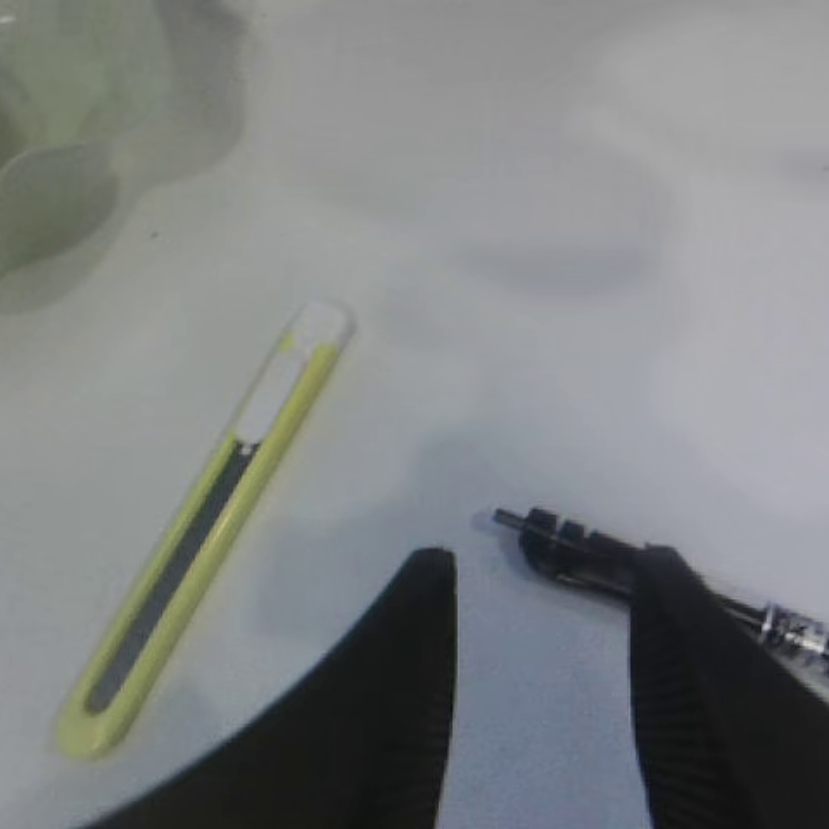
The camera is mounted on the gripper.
How much length does the yellow-green knife have?
Answer: 13.4 cm
From this vantage point, how far off is the yellow-green knife?
Answer: 22.3 cm
